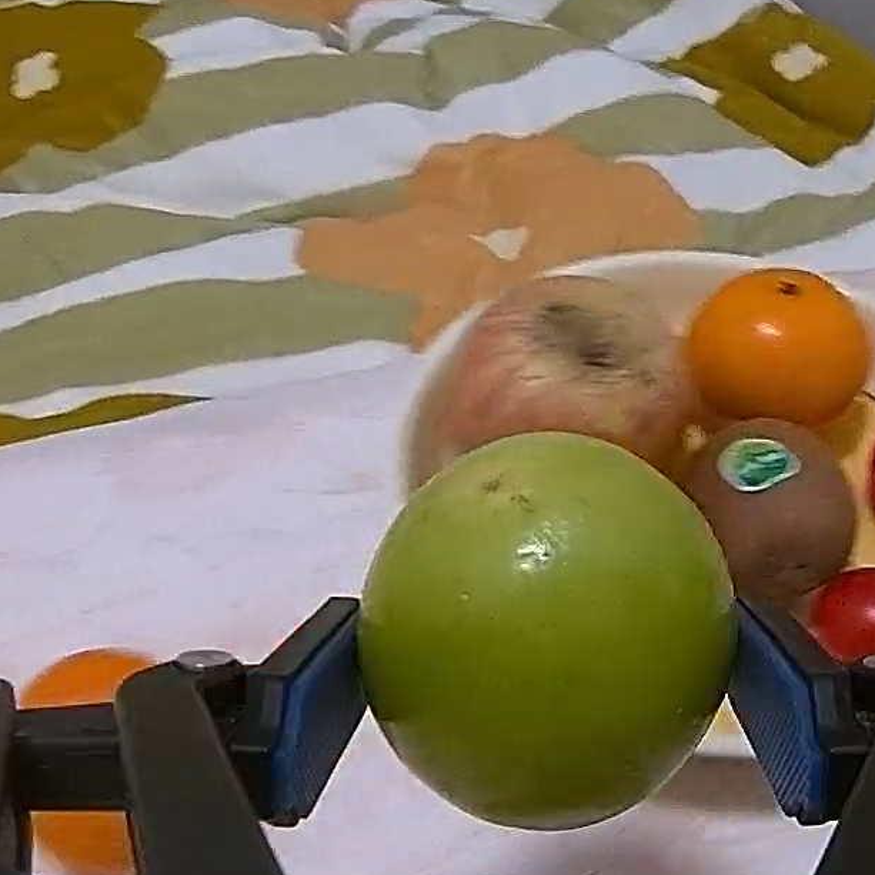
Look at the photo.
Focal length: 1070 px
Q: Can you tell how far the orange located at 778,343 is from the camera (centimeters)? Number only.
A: 32.7
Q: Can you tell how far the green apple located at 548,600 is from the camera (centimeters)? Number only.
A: 12.1
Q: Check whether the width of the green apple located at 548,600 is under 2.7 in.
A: Yes.
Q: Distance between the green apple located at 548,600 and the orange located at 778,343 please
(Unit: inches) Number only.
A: 8.7
